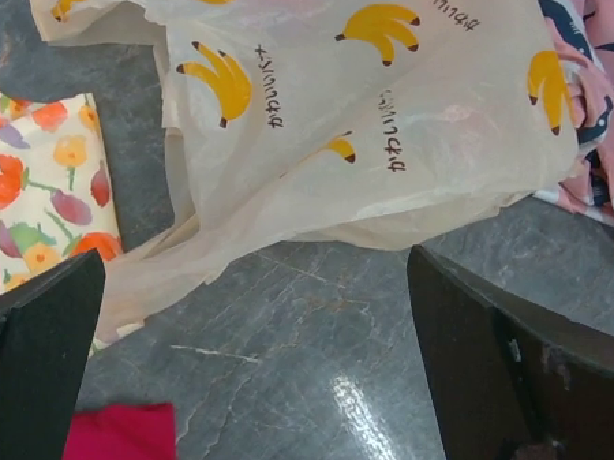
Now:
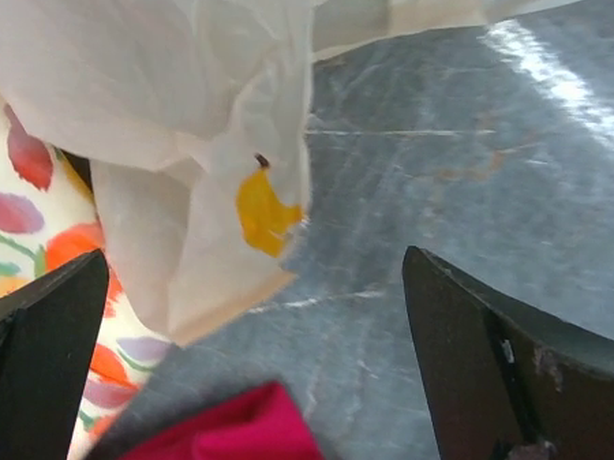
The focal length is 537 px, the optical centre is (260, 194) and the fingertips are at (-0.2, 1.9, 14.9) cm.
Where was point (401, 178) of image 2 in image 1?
[291, 295]
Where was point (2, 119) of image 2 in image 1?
[97, 164]
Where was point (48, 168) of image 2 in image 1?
[107, 198]
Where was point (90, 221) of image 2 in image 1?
[115, 236]
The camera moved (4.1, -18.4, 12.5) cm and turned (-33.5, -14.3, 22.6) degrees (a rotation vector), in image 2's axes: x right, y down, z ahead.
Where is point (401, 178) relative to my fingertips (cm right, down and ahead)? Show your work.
In image 1: (291, 295)
Lens distortion: small
With the camera's turn undone = (291, 295) rotated by (33.5, 14.3, -22.6) degrees = (412, -82)
Shift in y = -82 - 178 = -260 px
Pixels from centre = -82 - 194 = -276 px
Depth = (focal length * move down - pixels from centre * move ahead) / shift = (537 * (-18.4) - (-276) * 12.5) / (-260) = (-9880.8 - (-3450)) / (-260) = -6430.8 / (-260) = 24.7 cm
Right of the camera = (x - centre x) * depth / focal length = (401 - 260) * 24.7 / 537 = 6.5 cm
Down from the camera = (y - centre y) * depth / focal length = (178 - 194) * 24.7 / 537 = -0.7 cm
Offset = (right, down, depth) - fingertips = (6.5, -0.7, 24.7) - (-0.2, 1.9, 14.9) = (6.7, -2.6, 9.8) cm
Would closing now pinch that exact spot? no
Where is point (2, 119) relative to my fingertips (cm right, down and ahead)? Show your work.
In image 1: (97, 164)
Lens distortion: small
With the camera's turn undone = (97, 164) rotated by (33.5, 14.3, -22.6) degrees = (151, -131)
Shift in y = -131 - 119 = -250 px
Pixels from centre = -131 - 194 = -325 px
Depth = (focal length * move down - pixels from centre * move ahead) / shift = (537 * (-18.4) - (-325) * 12.5) / (-250) = (-9880.8 - (-4062.5)) / (-250) = -5818.3 / (-250) = 23.3 cm
Right of the camera = (x - centre x) * depth / focal length = (2 - 260) * 23.3 / 537 = -11.2 cm
Down from the camera = (y - centre y) * depth / focal length = (119 - 194) * 23.3 / 537 = -3.3 cm
Offset = (right, down, depth) - fingertips = (-11.2, -3.3, 23.3) - (-0.2, 1.9, 14.9) = (-11.0, -5.2, 8.4) cm
Would closing now pinch that exact spot? no
